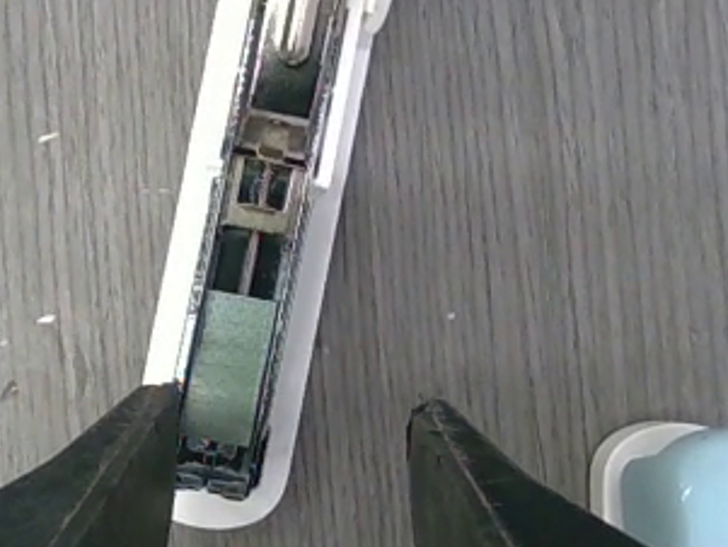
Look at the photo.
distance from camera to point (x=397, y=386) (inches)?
7.3 inches
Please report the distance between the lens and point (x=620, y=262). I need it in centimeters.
19.5 centimeters
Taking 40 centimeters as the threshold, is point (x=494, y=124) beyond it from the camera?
no
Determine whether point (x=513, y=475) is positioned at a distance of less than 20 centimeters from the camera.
yes
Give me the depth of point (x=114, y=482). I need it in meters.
0.102 meters
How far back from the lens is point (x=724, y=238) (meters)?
0.199 meters
